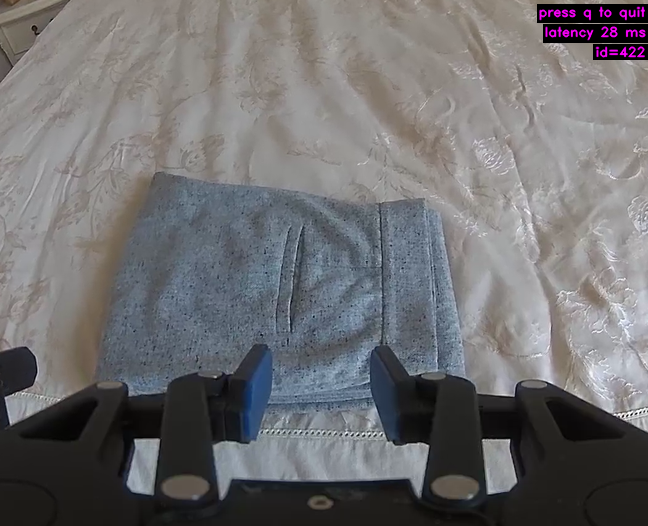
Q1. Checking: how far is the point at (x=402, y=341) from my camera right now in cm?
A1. 34.8

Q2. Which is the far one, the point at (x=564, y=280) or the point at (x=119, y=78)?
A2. point at (x=119, y=78)

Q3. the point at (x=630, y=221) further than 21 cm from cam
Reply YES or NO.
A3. YES.

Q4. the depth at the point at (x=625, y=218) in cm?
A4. 41.9

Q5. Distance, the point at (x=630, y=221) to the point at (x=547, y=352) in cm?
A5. 19.7

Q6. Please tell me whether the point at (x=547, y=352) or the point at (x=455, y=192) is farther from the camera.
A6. point at (x=455, y=192)

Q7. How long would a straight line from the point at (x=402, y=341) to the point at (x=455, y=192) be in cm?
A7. 18.9

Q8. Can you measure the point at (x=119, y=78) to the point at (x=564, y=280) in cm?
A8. 69.3

